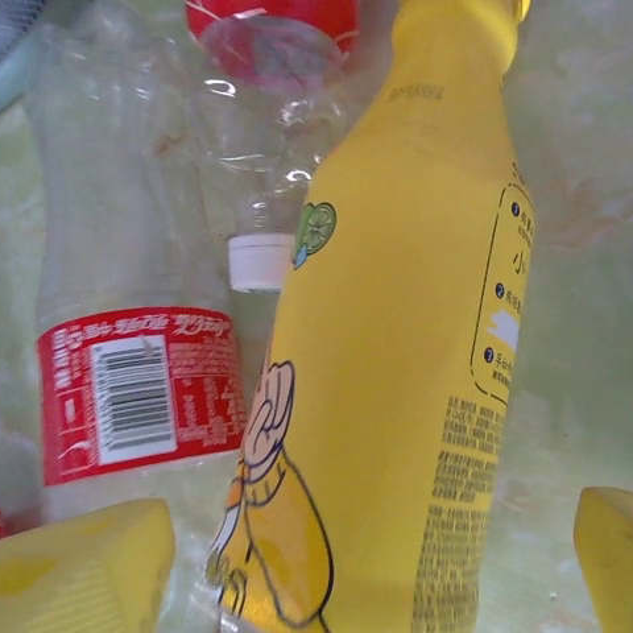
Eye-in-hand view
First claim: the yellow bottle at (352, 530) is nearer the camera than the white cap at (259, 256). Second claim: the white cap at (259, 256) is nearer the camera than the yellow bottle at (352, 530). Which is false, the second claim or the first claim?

the second claim

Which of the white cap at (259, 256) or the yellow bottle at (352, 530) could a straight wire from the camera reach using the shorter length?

the yellow bottle

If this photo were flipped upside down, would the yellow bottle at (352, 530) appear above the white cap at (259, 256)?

yes

